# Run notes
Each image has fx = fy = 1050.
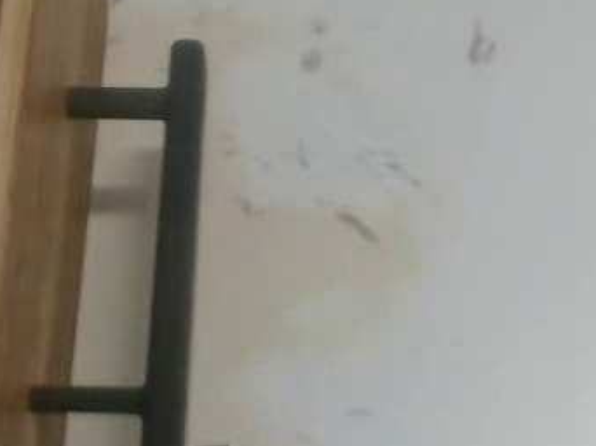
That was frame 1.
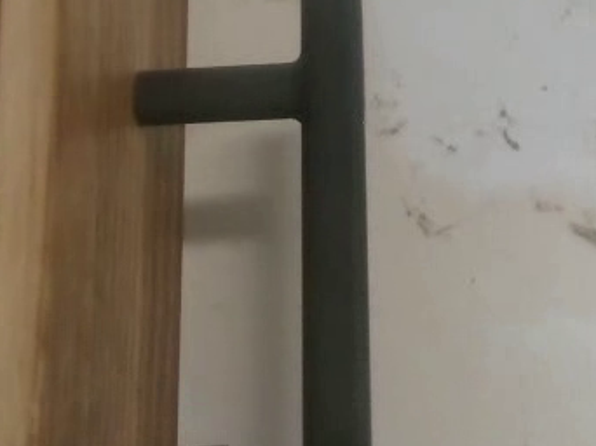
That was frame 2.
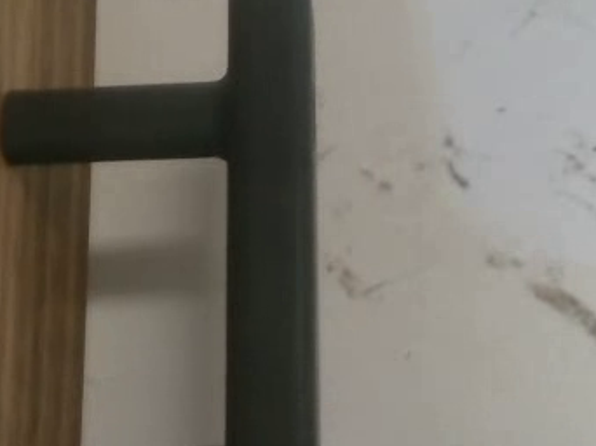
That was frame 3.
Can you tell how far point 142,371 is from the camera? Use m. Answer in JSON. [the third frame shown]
{"answer_m": 0.238}
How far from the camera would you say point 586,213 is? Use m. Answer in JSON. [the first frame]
{"answer_m": 0.469}
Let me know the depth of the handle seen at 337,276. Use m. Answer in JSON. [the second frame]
{"answer_m": 0.255}
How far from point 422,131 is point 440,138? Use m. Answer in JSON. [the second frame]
{"answer_m": 0.006}
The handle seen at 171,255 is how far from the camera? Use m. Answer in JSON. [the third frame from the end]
{"answer_m": 0.414}
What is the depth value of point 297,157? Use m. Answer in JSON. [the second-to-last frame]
{"answer_m": 0.320}
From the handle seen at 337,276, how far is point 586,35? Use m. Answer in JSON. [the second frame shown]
{"answer_m": 0.118}
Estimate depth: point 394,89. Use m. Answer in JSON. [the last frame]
{"answer_m": 0.253}
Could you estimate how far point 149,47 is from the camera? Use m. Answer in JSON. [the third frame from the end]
{"answer_m": 0.517}
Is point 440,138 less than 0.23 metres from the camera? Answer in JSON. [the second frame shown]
{"answer": false}
